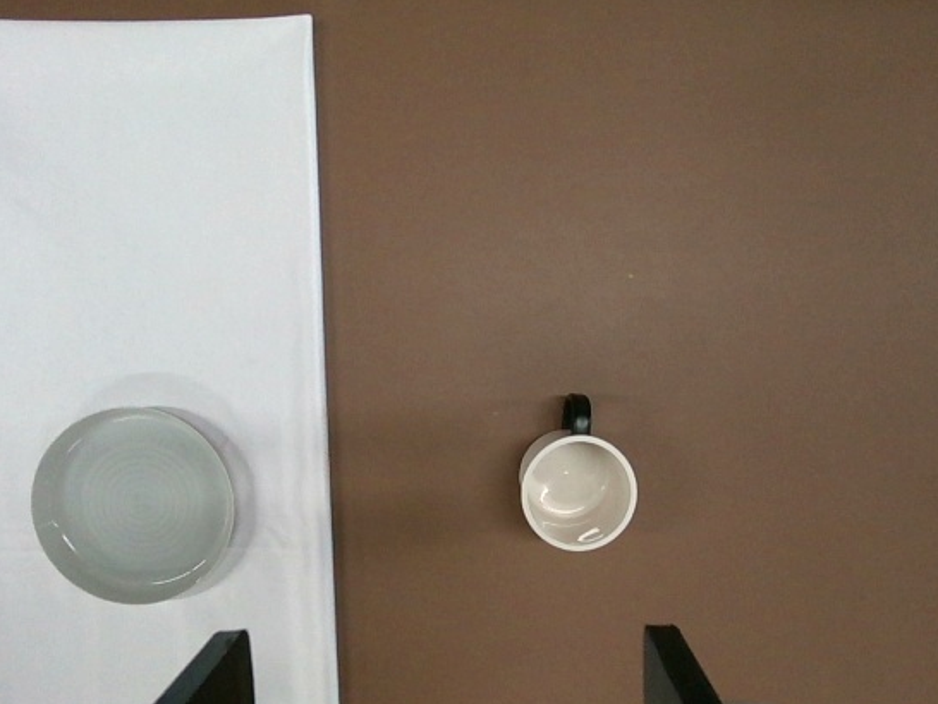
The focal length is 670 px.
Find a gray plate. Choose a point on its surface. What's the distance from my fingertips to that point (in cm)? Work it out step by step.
Where the fingertips would meet: pixel (448, 639), depth ≈ 16.4 cm
Gray plate: pixel (134, 503), depth ≈ 61.8 cm
Forward = object depth - fingertip depth = 61.8 - 16.4 = 45.4 cm
Right of the fingertips ≈ -32.3 cm
Down from the fingertips ≈ 4.0 cm
Total distance = √(forward² + right² + down²) = √(45.4² + (-32.3)² + 4.0²) = 55.9 cm
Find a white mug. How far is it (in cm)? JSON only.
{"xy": [578, 490], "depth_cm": 61.7}
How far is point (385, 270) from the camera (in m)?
0.61
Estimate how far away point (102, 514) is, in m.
0.62
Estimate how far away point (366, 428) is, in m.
0.62
